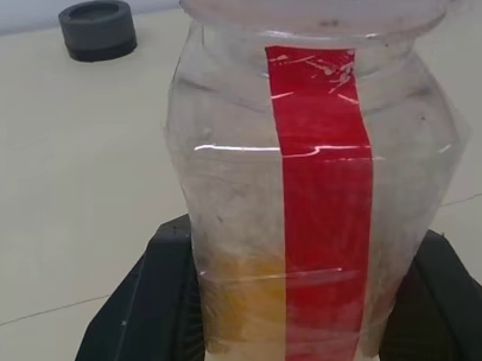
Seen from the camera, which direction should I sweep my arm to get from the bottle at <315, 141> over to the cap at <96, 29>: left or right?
left
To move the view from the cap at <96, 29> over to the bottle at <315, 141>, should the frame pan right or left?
right
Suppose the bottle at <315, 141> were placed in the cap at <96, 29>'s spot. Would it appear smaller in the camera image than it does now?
yes
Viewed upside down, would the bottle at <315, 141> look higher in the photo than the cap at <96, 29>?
yes
